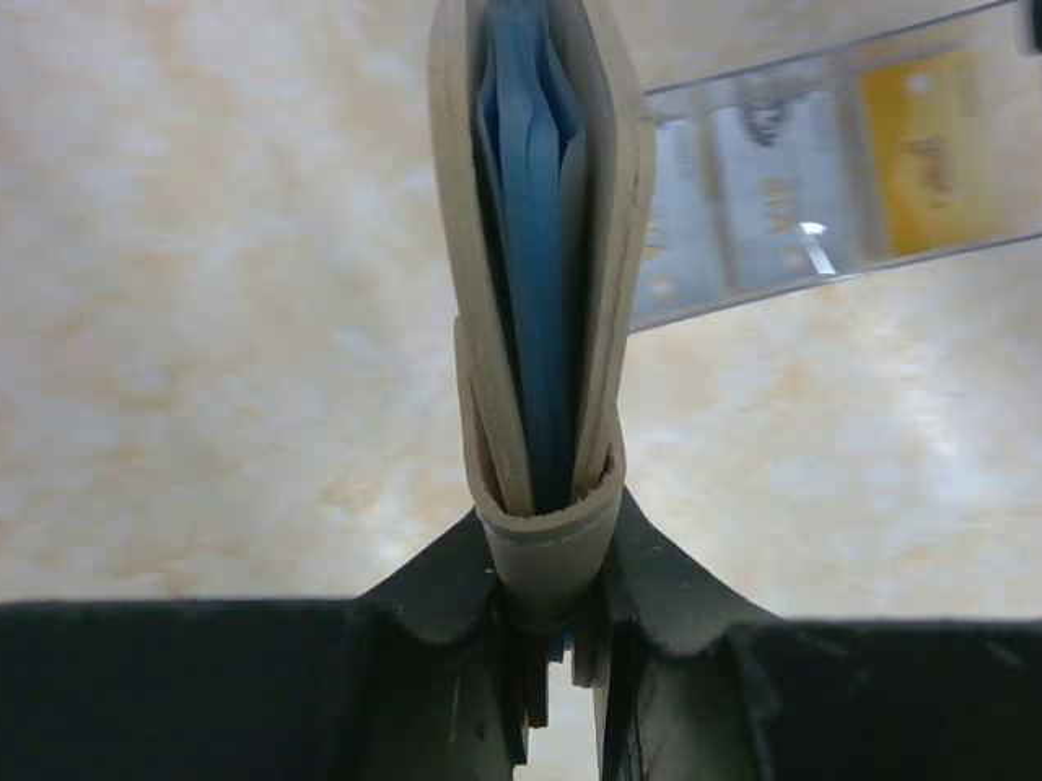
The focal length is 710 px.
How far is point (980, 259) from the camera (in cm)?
34.4
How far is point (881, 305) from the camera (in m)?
0.349
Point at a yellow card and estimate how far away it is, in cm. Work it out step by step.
Pixel: (925, 109)
Opposite edges: (915, 60), (949, 246)
Size in pixels = sqrt((949 - 915)^2 + (246 - 60)^2) = 189 px
Real size: about 8.6 cm
Depth = focal length * real size / size in pixels = 710 * 8.6 / 189 = 32.3 cm
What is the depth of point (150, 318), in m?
0.361
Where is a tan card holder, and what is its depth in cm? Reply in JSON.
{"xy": [546, 545], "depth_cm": 8.2}
